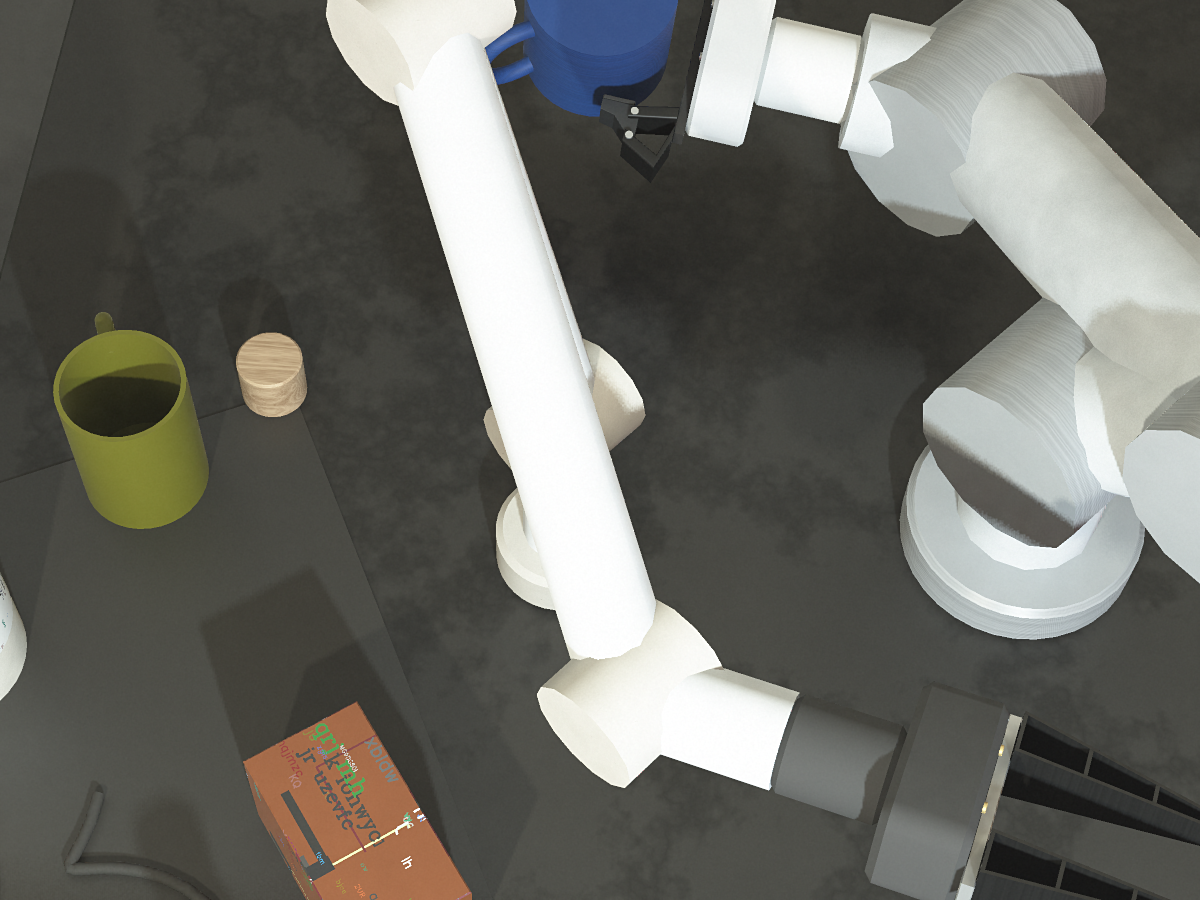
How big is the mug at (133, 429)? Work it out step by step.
Actual span ≈ 12.6 cm
Edges: (96, 315), (165, 523)
Span in the image = √((165 - 96)² + (523 - 315)²) = 219 px
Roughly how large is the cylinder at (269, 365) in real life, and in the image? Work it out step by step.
Actual span ≈ 5.0 cm
Edges: (263, 333), (280, 415)
Span in the image = √((280 - 263)² + (415 - 333)²) = 84 px
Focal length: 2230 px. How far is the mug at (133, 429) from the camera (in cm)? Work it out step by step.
Distance from the camera = focal length × actual span / span in the image = 2230 × 12.6 / 219 = 128.3 cm
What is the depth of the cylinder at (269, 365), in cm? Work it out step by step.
Distance from the camera = focal length × actual span / span in the image = 2230 × 5.0 / 84 = 132.7 cm
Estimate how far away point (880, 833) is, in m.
0.921
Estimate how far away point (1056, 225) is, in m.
1.167
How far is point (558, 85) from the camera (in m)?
1.307
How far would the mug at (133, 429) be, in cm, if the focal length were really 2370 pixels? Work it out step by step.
Distance from the camera = focal length × actual span / span in the image = 2370 × 12.6 / 219 = 136.4 cm
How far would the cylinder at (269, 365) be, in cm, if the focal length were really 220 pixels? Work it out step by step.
Distance from the camera = focal length × actual span / span in the image = 220 × 5.0 / 84 = 13.1 cm
